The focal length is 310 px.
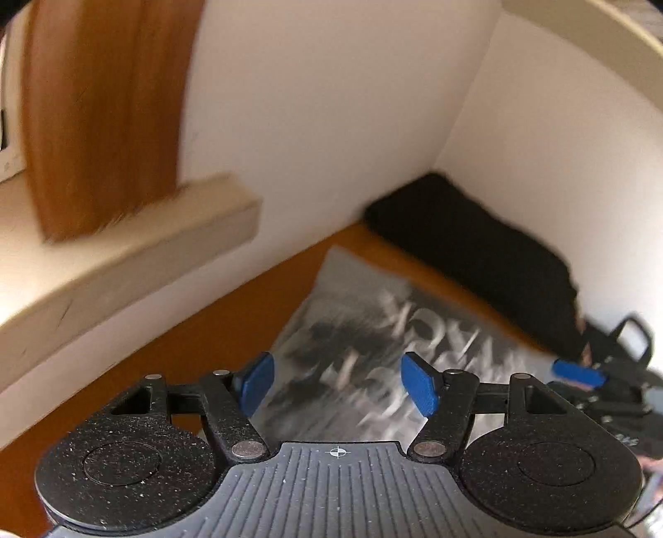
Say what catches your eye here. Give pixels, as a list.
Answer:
- grey printed shirt (373, 331)

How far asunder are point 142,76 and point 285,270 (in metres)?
0.219

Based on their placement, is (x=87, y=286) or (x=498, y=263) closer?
(x=87, y=286)

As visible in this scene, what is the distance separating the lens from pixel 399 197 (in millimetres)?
454

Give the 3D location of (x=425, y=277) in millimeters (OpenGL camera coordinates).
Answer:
(103, 6, -352)

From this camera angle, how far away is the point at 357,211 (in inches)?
16.33

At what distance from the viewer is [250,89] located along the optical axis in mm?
163

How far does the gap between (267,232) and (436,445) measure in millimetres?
242

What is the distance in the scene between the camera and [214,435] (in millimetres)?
67

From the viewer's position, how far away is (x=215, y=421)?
70 millimetres

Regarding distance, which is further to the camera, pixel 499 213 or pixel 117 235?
pixel 499 213

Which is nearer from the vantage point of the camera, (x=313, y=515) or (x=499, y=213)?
(x=313, y=515)

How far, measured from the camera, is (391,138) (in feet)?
1.270

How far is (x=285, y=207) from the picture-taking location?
0.278m

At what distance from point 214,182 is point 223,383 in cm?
10.5

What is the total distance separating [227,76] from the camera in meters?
0.141

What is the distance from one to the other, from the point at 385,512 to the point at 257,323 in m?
0.202

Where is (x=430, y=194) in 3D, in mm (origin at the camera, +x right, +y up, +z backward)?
(163, 154, -509)
